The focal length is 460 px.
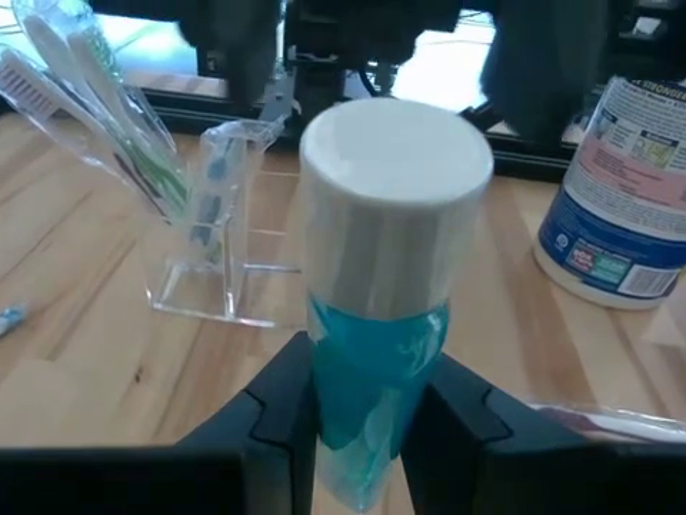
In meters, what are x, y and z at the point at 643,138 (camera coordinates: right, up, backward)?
(0.186, 0.074, -0.298)

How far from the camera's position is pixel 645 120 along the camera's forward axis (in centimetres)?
29.4

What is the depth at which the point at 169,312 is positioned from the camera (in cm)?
30.6

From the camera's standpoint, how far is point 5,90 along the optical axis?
7.64 inches

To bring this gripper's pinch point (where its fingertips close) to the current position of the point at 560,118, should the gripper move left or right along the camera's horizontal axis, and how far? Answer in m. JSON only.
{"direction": "right", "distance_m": 0.033}

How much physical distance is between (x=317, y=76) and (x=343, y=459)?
1.512ft

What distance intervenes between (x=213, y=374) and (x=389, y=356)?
0.227 m

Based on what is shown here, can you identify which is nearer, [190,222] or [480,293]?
[190,222]

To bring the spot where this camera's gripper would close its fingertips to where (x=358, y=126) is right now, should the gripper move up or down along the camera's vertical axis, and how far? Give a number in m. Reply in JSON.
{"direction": "up", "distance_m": 0.037}

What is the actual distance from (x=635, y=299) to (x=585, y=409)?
0.117m

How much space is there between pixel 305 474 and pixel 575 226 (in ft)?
1.083

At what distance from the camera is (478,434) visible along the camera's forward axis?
0.208ft

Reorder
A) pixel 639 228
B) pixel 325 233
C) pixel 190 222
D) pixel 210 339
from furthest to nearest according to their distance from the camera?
pixel 639 228 → pixel 210 339 → pixel 190 222 → pixel 325 233

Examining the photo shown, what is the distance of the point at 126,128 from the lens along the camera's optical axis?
0.765ft

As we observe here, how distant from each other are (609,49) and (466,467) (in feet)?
0.473

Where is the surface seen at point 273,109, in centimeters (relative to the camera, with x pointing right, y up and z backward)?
(-7.9, 16.8, -52.2)

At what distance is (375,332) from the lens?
0.220 ft

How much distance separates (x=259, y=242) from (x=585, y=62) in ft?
1.048

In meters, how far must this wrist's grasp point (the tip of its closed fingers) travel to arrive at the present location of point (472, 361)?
0.220

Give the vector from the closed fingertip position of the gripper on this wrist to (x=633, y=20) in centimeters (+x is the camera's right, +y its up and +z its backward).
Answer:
(8.8, 9.4, -4.0)

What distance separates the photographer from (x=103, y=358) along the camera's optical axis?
27.1 cm

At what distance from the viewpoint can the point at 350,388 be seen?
7.7 centimetres

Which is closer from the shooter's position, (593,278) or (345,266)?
(345,266)

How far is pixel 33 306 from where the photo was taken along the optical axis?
0.294 metres

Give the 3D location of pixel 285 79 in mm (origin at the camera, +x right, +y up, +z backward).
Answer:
(-64, 196, -508)

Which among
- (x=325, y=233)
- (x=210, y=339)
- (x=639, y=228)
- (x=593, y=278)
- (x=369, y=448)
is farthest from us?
(x=593, y=278)
